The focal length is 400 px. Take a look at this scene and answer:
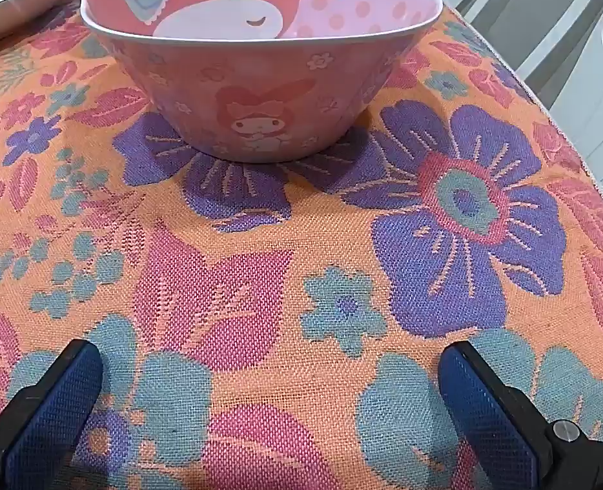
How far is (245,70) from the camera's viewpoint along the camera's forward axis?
9.5 cm

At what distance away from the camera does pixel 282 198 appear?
140mm

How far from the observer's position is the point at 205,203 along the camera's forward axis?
0.451 ft

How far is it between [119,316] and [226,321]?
0.034 m

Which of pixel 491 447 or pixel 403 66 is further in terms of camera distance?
pixel 403 66

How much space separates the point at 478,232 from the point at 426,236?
2.3 centimetres

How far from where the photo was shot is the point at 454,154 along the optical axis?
0.528ft

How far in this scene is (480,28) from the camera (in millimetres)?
524

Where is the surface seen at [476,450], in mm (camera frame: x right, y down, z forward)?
(45, 51, 83)

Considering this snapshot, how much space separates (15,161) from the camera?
0.485 ft

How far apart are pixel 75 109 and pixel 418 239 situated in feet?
0.566

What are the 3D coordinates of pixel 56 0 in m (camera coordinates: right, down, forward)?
(-0.203, -0.208, 0.242)

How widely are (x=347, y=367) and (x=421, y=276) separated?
0.131ft

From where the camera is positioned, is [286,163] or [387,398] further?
[286,163]

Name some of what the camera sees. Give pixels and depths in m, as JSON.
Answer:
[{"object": "pink bowl", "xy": [263, 46], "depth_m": 0.086}]

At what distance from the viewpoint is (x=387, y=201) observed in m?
0.143

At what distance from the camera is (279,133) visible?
12.8cm
